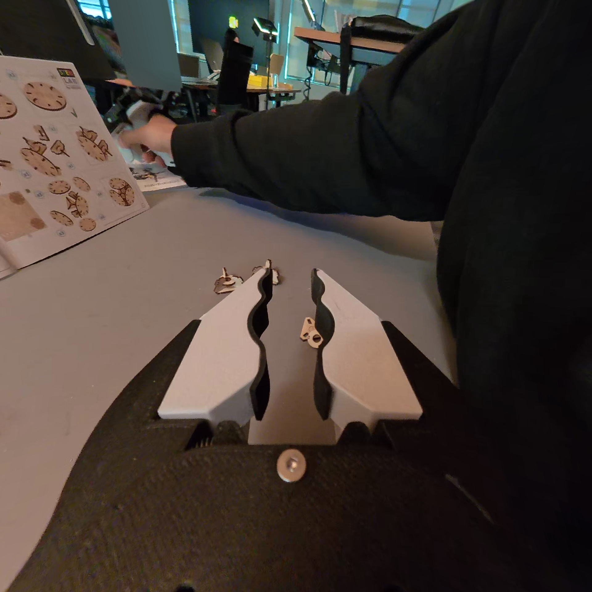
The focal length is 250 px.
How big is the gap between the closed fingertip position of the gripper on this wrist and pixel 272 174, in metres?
0.231

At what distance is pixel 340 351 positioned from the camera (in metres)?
0.082

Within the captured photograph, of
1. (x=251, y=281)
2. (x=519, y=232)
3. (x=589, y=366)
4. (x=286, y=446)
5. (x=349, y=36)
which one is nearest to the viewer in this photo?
(x=286, y=446)

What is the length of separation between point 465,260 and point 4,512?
0.335 metres

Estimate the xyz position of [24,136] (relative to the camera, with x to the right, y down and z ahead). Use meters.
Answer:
(-0.273, -0.161, 0.250)

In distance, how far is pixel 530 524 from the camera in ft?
0.509

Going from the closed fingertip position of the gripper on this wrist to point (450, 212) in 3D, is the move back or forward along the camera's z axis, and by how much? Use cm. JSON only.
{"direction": "forward", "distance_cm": 8.1}

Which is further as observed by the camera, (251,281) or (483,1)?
(483,1)

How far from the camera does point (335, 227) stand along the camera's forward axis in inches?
16.63

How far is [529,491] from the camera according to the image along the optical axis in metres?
0.163

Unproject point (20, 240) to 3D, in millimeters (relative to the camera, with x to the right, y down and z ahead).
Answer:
(-275, -56, 248)

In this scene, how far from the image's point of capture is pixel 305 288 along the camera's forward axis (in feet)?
0.952

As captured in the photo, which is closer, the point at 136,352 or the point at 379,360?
the point at 379,360

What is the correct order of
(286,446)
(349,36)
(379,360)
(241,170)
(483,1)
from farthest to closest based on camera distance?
(349,36) → (241,170) → (483,1) → (379,360) → (286,446)

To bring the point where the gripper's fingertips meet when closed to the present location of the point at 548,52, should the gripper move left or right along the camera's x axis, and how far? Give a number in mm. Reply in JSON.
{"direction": "right", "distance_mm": 151}

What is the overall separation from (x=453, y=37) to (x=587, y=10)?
0.327 ft

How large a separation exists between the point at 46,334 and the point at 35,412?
7.0 centimetres

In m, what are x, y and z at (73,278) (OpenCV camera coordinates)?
(-0.225, -0.018, 0.251)

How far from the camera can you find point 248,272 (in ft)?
0.982

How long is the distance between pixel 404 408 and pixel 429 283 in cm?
31.2

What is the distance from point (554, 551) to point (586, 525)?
24 mm

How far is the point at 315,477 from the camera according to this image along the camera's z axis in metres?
0.049

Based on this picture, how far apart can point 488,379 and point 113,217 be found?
45.2 centimetres

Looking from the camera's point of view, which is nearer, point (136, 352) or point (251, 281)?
point (251, 281)

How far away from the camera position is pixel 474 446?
0.188 ft

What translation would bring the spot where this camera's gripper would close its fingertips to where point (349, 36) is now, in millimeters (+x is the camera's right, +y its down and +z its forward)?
(258, -1233, 1040)

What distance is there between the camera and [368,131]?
26.7 centimetres
